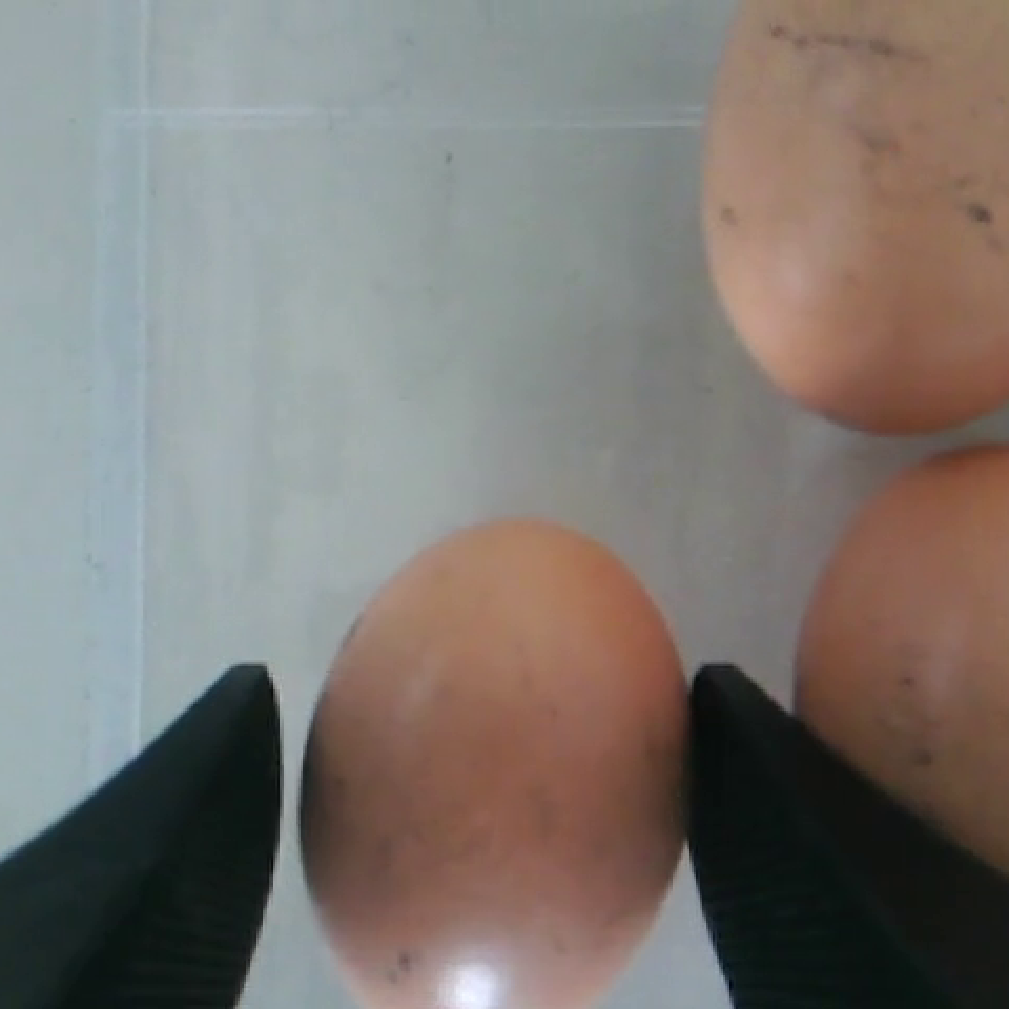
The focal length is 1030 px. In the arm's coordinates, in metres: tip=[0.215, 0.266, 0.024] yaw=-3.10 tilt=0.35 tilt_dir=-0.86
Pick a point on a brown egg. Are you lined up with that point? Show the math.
Brown egg: at (490, 787)
Going straight down, the gripper lands at: (494, 738)
Gap right in the picture ≈ 0.005 m
Gap up in the picture ≈ 0.005 m (measured in the arm's xy plane; from this camera angle, the point appears below the landing spot)
Picture right, in the arm's axes = (cos(yaw), sin(yaw)) = (cos(-3.10), sin(-3.10)) = (-0.999, -0.042)
Picture up, in the arm's axes = (-sin(yaw), cos(yaw)) = (0.042, -0.999)
Move = gap right × picture right + gap up × picture up = 0.005 × (-0.999, -0.042) + 0.005 × (0.042, -0.999) = (-0.005, -0.005) m
Target = tip + move = (0.215, 0.266) + (-0.005, -0.005) = (0.210, 0.261) m
Length of the move = √((-0.005)² + (-0.005)²) = 0.007 m
Lined up (within 0.02 m)? 0.007 < 0.02, so yes
